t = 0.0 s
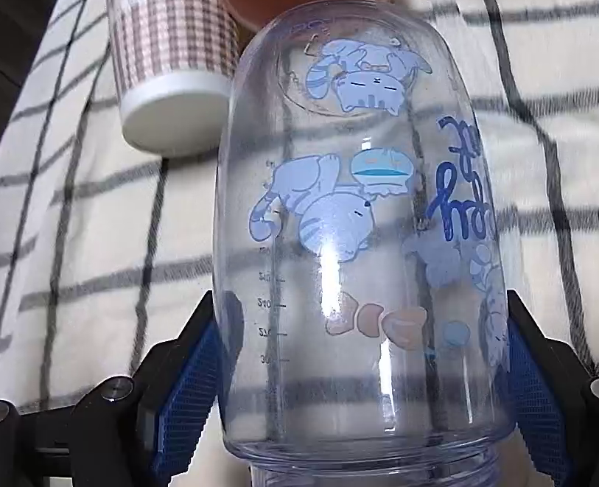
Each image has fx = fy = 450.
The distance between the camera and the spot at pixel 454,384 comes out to 7.3 cm.
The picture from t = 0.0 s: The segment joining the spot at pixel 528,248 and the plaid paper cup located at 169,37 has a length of 15.1 cm.
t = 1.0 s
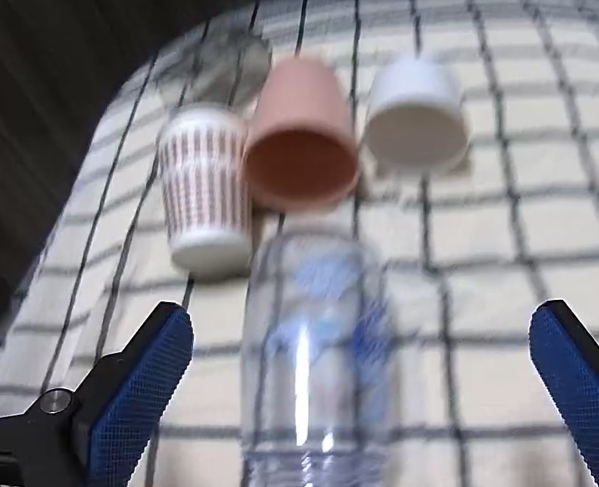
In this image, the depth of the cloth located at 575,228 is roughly 24.1 cm.
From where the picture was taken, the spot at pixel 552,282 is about 22.9 cm away.
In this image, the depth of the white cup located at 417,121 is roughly 26.3 cm.
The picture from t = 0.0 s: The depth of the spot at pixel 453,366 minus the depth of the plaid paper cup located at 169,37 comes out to -8.4 cm.
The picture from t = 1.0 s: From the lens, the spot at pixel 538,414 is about 19.4 cm away.
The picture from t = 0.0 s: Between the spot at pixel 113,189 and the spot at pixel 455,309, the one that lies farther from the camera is the spot at pixel 113,189.
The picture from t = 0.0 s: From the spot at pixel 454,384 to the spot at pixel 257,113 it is 6.6 cm.
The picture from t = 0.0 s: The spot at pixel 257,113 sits 9.2 cm from the camera.
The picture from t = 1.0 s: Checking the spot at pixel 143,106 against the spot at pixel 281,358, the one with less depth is the spot at pixel 281,358.
